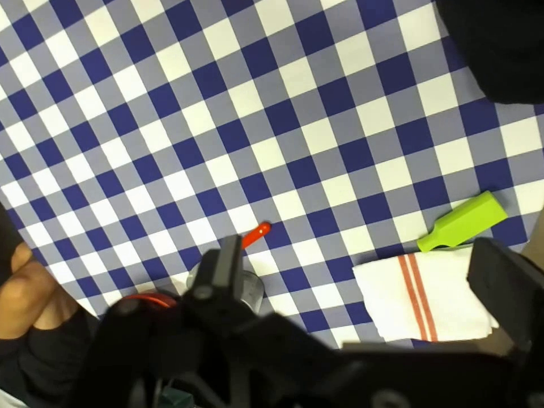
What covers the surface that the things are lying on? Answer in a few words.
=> A checkered tablecloth
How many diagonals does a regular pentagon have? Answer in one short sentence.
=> A regular pentagon has five diagonals.
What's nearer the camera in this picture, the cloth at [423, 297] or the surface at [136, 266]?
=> The cloth at [423, 297]
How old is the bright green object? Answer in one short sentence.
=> I can't tell how old it is from the photo.
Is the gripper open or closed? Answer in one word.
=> Open
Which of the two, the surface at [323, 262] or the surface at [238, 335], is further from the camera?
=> The surface at [323, 262]
